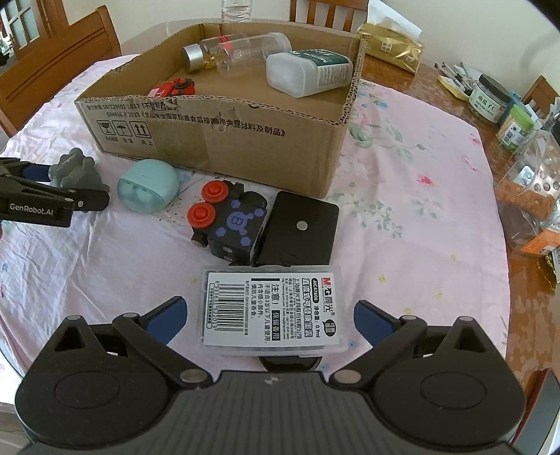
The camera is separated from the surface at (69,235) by 18.8cm.
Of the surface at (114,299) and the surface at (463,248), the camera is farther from the surface at (463,248).
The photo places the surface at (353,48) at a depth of 26.7cm.
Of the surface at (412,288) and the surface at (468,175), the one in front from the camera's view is the surface at (412,288).
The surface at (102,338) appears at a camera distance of 7.4cm.
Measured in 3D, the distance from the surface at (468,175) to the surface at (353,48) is 22.1cm.
